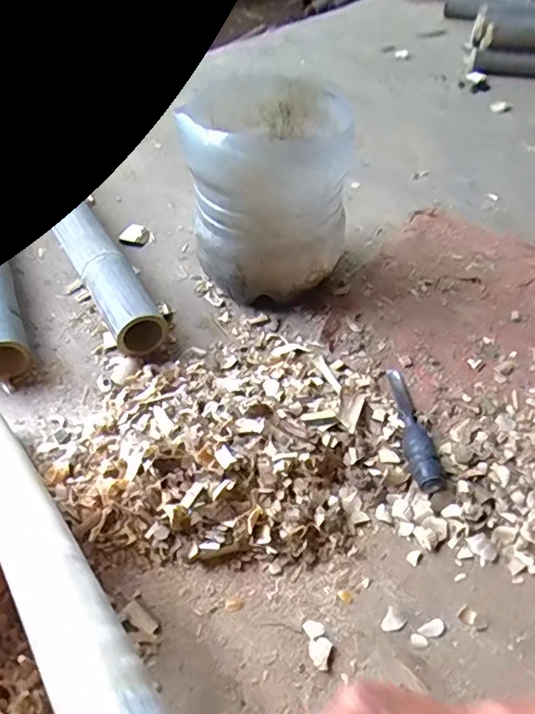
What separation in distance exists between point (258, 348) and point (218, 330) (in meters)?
0.07

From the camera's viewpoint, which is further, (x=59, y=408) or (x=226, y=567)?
(x=59, y=408)

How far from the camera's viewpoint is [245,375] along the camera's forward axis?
29.63 inches

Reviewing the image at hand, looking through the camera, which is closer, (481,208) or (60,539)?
(60,539)

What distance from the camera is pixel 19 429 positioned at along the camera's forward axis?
0.69m

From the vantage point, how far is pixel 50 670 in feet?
1.19

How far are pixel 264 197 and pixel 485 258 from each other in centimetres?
43.9

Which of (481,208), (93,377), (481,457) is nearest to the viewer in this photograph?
(481,457)

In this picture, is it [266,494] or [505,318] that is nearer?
[266,494]

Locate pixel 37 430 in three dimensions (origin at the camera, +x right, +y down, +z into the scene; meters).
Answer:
(-0.295, 0.094, 0.693)

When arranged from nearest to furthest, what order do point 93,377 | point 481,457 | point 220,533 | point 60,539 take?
point 60,539 < point 220,533 < point 481,457 < point 93,377

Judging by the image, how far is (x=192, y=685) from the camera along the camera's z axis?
19.74 inches

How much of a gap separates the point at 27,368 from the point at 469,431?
0.59 m

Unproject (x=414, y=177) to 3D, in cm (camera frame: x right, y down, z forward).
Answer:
(31.9, -38.9, 117.0)

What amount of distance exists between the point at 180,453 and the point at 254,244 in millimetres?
309

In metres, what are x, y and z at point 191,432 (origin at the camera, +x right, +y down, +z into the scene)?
(-0.091, 0.090, 0.642)

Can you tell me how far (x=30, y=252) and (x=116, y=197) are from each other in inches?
8.45

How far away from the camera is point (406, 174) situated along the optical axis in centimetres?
118.2

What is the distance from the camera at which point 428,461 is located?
24.46 inches

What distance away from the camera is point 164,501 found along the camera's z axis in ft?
1.91

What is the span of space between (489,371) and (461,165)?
2.602 ft

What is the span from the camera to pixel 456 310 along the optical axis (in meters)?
0.84

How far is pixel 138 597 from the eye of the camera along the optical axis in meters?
0.55
